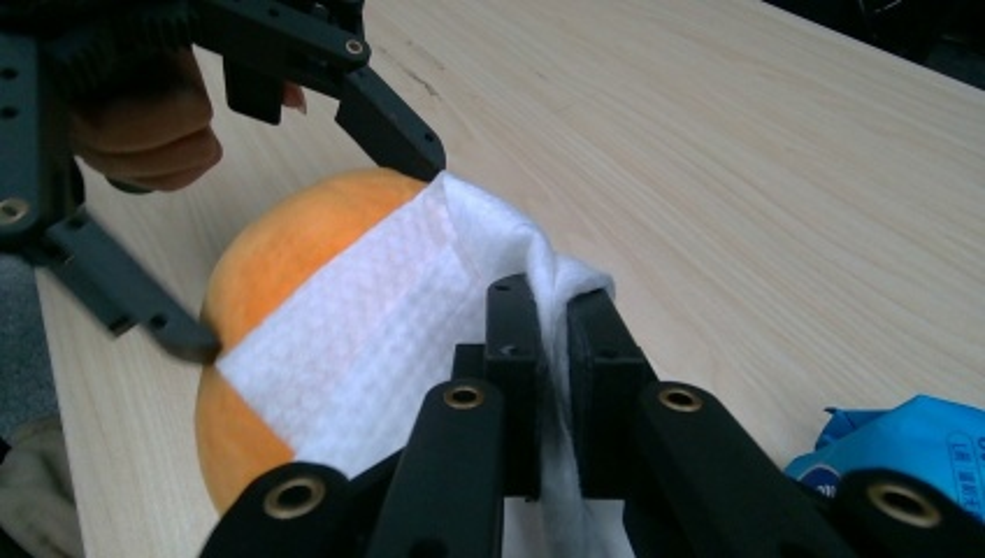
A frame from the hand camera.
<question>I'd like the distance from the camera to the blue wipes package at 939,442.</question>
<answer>The depth is 14.0 cm.</answer>
